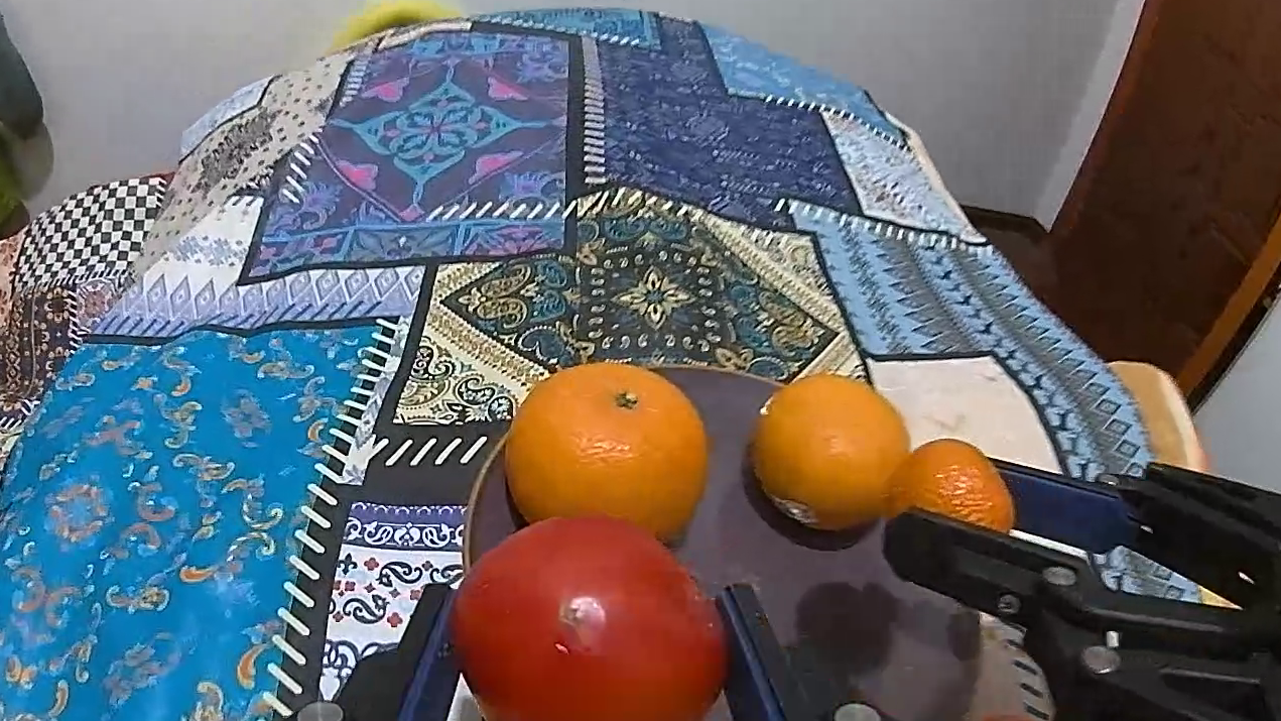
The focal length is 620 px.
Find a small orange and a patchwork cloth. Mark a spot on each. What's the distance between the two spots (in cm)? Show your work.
Small orange: at (604, 440), depth: about 18.6 cm
Patchwork cloth: at (207, 416), depth: about 24.9 cm
Difference in the image plane: about 18.3 cm
Depth difference = 24.9 - 18.6 = 6.3 cm
Total distance = sqrt(difference in the image plane^2 + depth difference^2) = sqrt(18.3^2 + 6.3^2) = 19.4 cm
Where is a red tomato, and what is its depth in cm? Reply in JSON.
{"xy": [588, 639], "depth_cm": 9.2}
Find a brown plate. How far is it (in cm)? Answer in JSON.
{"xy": [901, 648], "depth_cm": 20.1}
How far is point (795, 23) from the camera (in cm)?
116.3
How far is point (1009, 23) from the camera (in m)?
1.157
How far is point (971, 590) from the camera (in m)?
0.114
